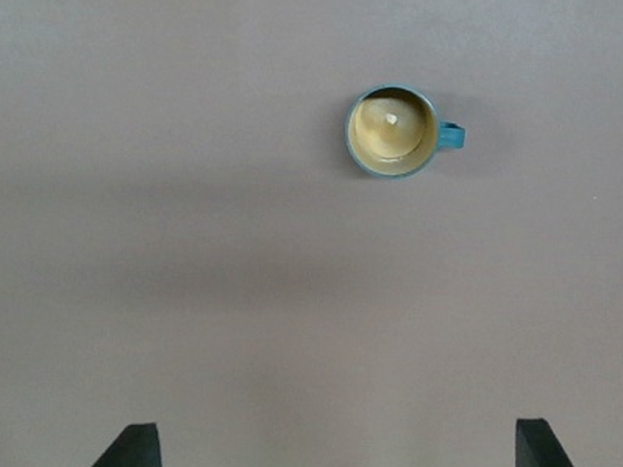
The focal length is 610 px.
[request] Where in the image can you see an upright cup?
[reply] (394, 133)
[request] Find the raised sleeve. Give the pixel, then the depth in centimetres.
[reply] raised sleeve not visible
